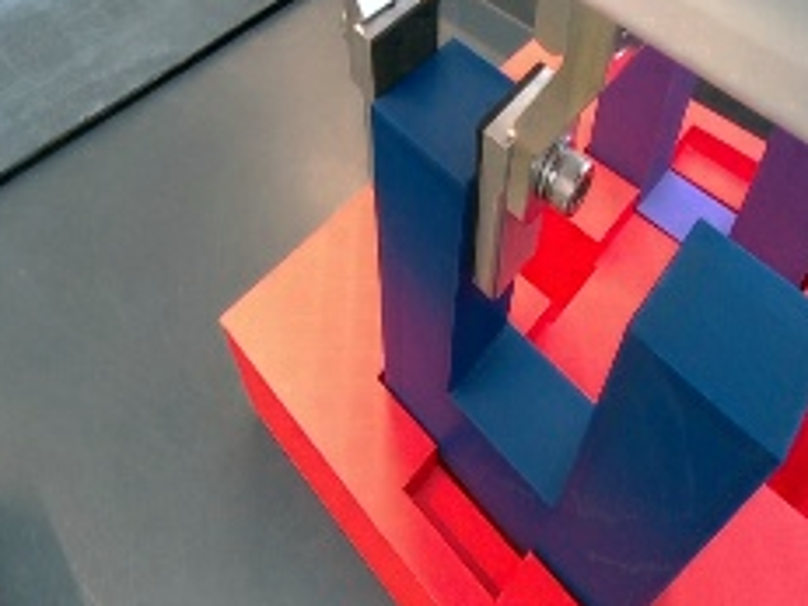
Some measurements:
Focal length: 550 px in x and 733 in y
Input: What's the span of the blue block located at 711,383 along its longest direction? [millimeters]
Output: About 91 mm.
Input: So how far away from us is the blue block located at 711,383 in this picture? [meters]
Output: About 0.103 m.
